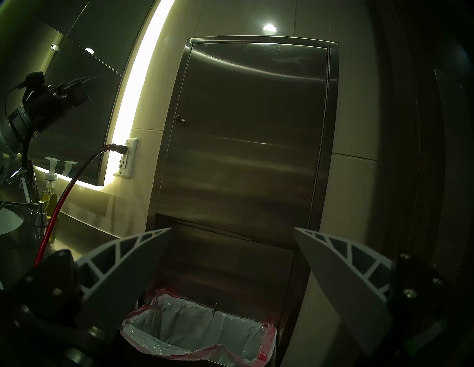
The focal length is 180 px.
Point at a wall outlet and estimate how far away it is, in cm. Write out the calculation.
Location: (125, 163)
Endpoints: (121, 177), (131, 138)
Size in the image = √((131 − 121)² + (177 − 138)²) = 40 px
Physical size ≈ 11.9 cm
Distance = focal length × physical size / size in the image = 180 × 11.9 / 40 = 53.5 cm
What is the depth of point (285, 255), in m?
0.42
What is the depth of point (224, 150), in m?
0.45
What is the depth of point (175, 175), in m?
0.47
